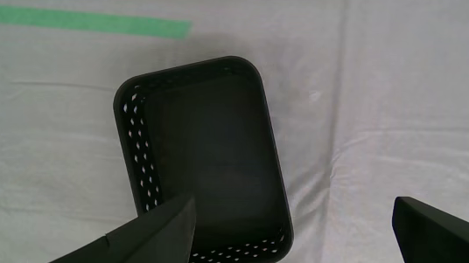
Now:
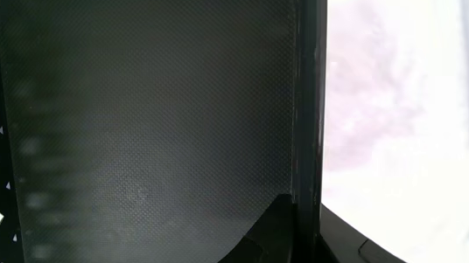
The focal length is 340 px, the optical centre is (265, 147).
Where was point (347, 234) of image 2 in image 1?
on the gripper
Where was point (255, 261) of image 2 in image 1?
on the gripper
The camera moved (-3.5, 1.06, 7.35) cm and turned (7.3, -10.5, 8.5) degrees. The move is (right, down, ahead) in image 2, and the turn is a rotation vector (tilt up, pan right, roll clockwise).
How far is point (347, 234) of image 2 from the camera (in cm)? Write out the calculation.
Same point in image 1: it moves with the camera, so can't triangulate
Depth by eye ≈ 7.6 cm
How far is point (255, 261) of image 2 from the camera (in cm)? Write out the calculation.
Same point in image 1: it moves with the camera, so can't triangulate
Depth by eye ≈ 6.3 cm
